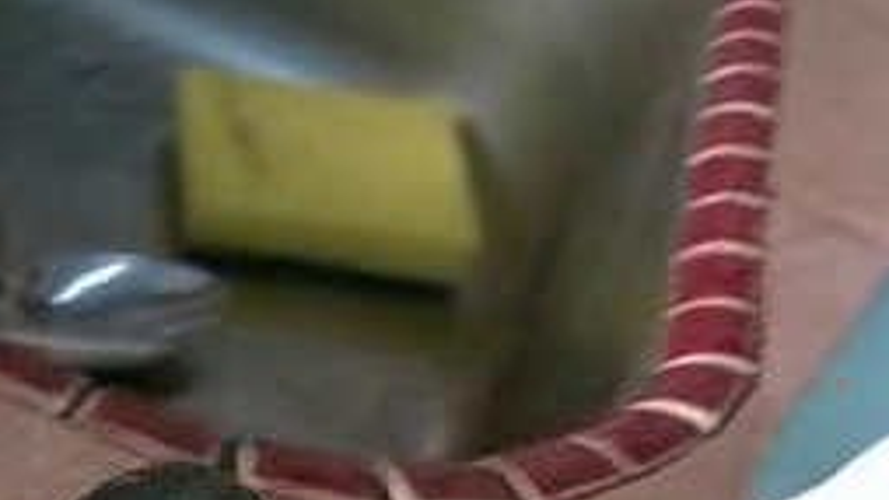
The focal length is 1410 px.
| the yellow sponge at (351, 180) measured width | 0.097 m |
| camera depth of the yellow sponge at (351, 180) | 0.462 m |
